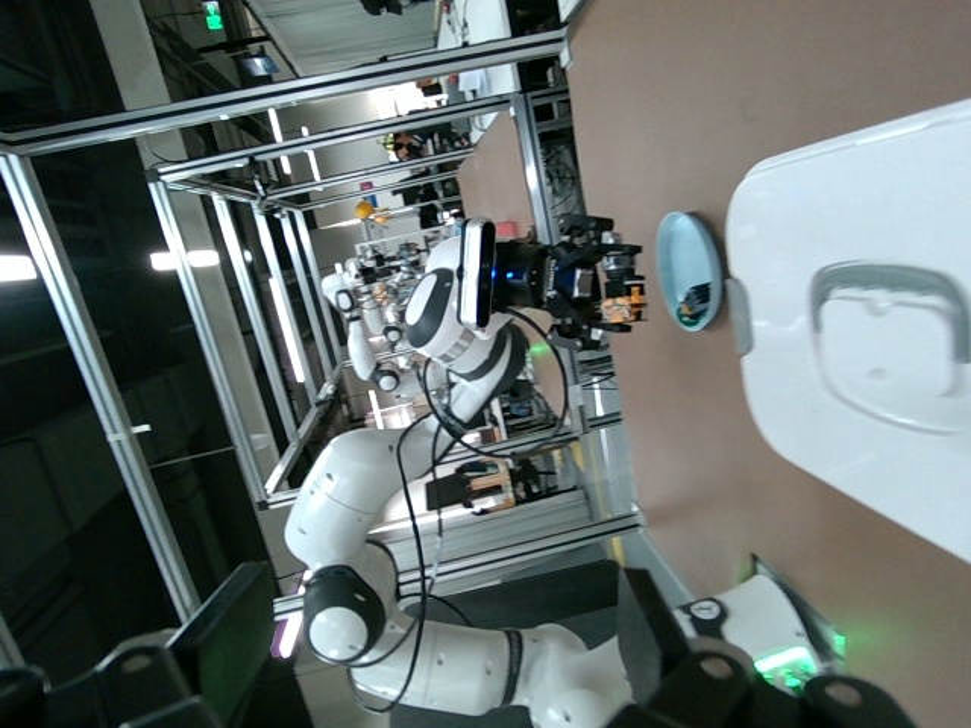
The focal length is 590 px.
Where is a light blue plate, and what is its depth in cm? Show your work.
Pixel: (689, 266)
Opposite edges: (679, 213), (699, 329)
Size in the image = √((699 - 679)² + (329 - 213)²) = 118 px
Real size ≈ 17.7 cm
Distance = focal length × real size / size in the image = 590 × 17.7 / 118 = 88.5 cm
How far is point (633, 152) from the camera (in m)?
1.034
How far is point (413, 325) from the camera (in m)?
0.632
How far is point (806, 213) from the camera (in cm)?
37.1
